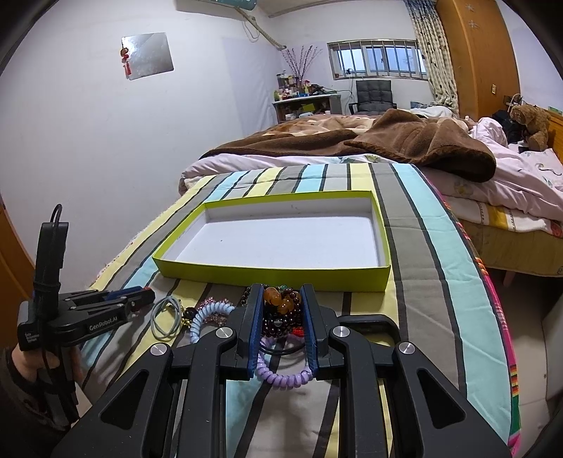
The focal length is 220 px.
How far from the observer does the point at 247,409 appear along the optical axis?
0.120 m

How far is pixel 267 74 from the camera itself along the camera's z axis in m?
2.076

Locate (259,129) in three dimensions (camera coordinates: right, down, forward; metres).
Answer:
(-0.227, -1.170, 2.159)

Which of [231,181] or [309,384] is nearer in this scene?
[309,384]

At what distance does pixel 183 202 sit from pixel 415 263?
1.592 feet

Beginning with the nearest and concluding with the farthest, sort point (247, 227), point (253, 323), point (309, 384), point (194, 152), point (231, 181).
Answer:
point (253, 323)
point (309, 384)
point (247, 227)
point (231, 181)
point (194, 152)

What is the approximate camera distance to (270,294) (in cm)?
11.3

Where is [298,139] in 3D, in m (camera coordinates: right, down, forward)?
(0.074, -0.397, 0.821)

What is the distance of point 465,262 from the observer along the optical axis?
0.571 feet

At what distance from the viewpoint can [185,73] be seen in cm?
121.6

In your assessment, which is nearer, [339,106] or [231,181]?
[231,181]

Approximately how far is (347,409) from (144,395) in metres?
0.056

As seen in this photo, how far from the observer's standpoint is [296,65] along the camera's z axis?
2.183 metres

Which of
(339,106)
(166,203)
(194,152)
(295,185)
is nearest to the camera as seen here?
(295,185)

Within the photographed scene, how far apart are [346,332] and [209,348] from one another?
5.0 cm

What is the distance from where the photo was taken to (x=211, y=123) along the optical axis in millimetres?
1587

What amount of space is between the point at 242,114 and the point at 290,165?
5.295ft

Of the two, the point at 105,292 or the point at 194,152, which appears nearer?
the point at 105,292

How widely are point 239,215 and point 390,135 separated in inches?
24.87

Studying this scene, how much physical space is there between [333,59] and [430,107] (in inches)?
51.79

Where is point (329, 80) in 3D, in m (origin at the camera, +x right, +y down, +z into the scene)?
(0.623, -1.971, 2.175)

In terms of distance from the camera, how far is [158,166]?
1.264 meters

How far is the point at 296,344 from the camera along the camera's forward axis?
16.2cm
